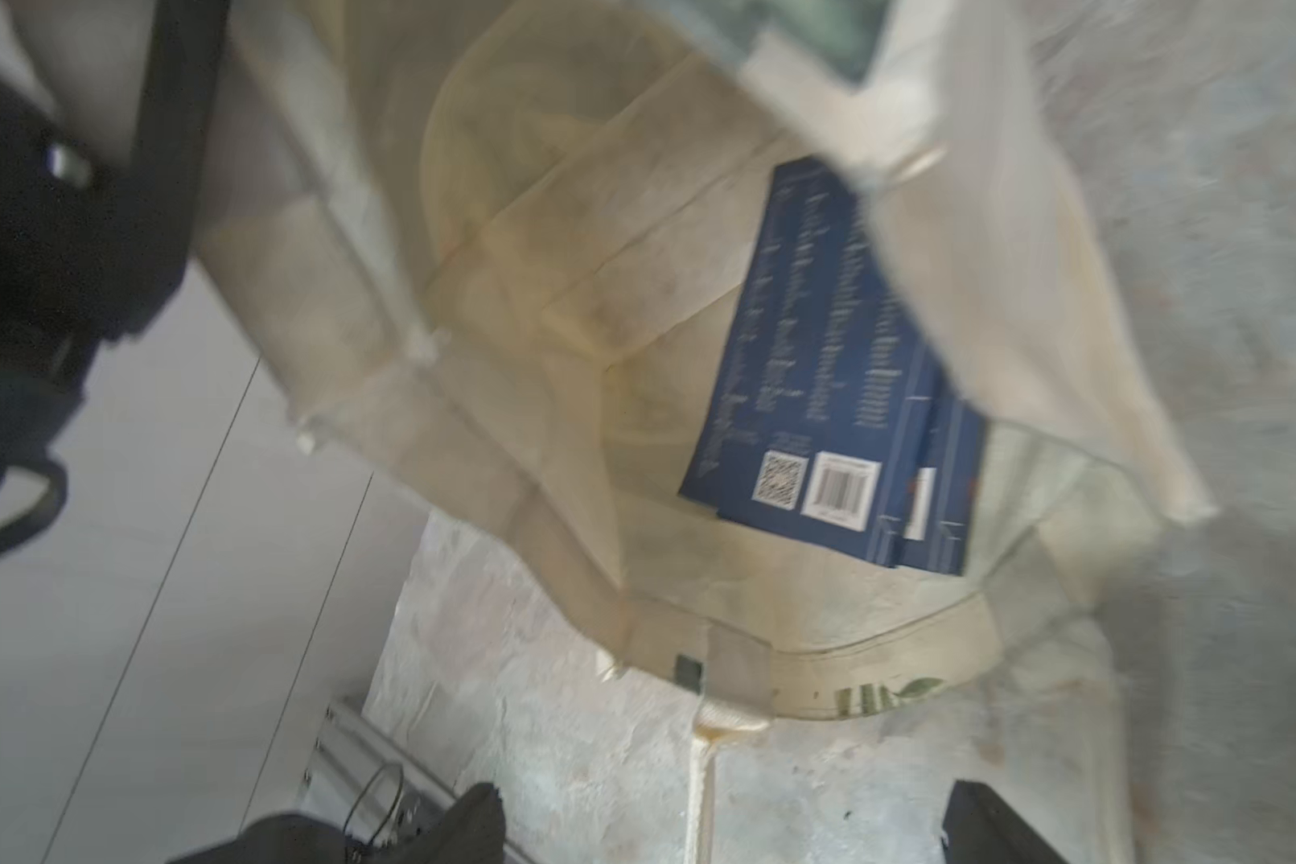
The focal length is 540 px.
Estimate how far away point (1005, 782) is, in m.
0.204
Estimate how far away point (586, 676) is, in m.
0.363
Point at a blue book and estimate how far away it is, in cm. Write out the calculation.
Location: (932, 549)
Opposite edges: (918, 469), (976, 481)
Span in the image = √((976 - 918)² + (481 - 469)²) = 59 px
Real span ≈ 2.5 cm
Distance = focal length × real span / span in the image = 540 × 2.5 / 59 = 22.9 cm
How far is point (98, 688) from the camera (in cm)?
45.9
